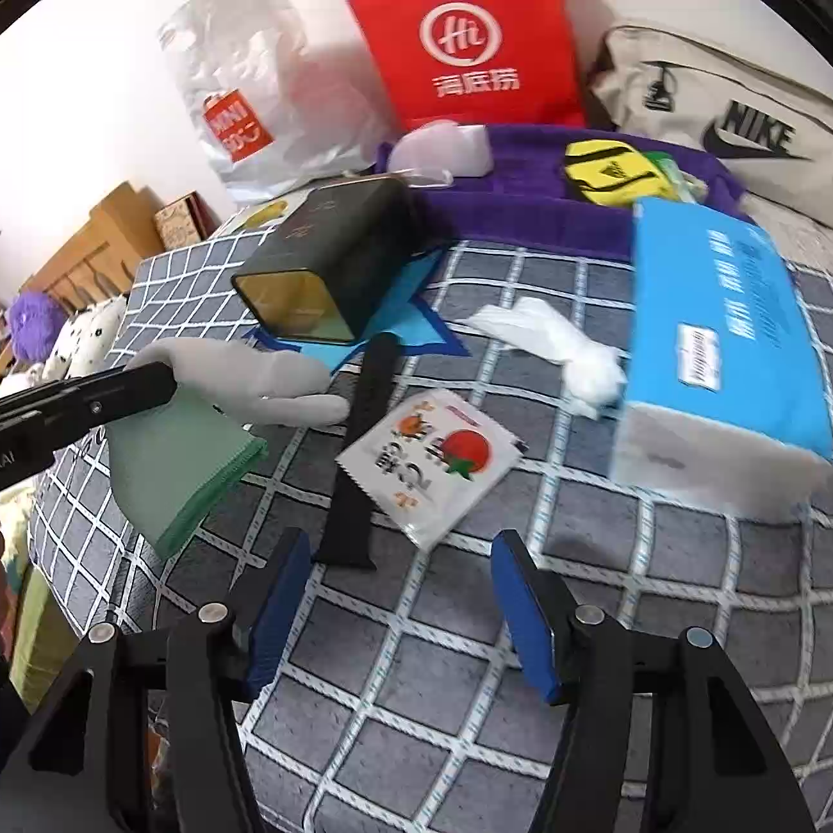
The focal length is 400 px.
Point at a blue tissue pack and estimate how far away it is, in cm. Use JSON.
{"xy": [723, 426], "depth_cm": 9.0}
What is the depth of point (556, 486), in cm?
15.2
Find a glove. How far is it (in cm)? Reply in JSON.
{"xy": [261, 389], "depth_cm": 16.8}
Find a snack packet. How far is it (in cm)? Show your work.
Pixel: (435, 455)
Opposite edges: (379, 507), (478, 410)
Size in the image = sqrt((478 - 379)**2 + (507 - 410)**2) = 139 px
True size ~ 6.4 cm
Distance from the camera = focal length * true size / size in the image = 400 * 6.4 / 139 = 18.4 cm
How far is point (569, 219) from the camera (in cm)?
20.7
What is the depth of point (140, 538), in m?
0.201
